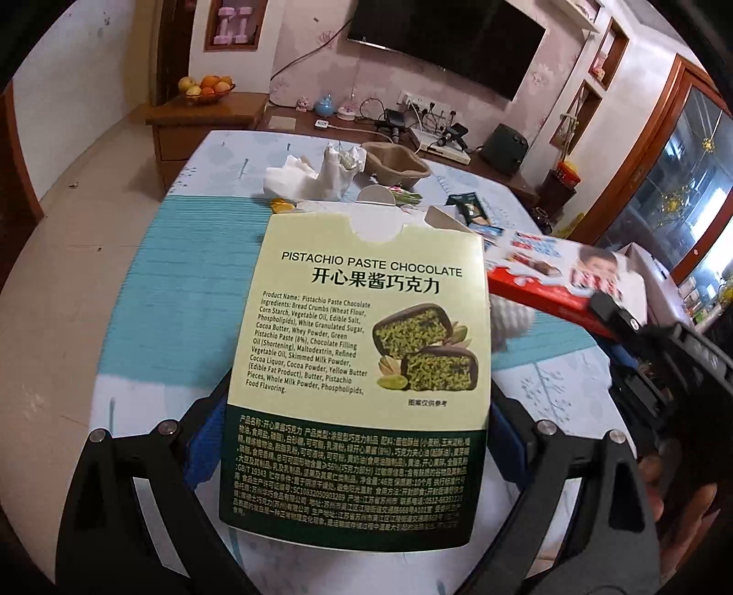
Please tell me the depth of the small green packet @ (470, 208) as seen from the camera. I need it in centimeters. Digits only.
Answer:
38.8
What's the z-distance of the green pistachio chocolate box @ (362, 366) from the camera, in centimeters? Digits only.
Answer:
9.0
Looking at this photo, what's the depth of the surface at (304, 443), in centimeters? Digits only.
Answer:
8.0
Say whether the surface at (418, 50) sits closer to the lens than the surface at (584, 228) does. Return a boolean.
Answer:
true
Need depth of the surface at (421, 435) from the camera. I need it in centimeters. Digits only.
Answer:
8.1
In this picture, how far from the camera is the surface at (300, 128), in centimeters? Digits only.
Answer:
126.1
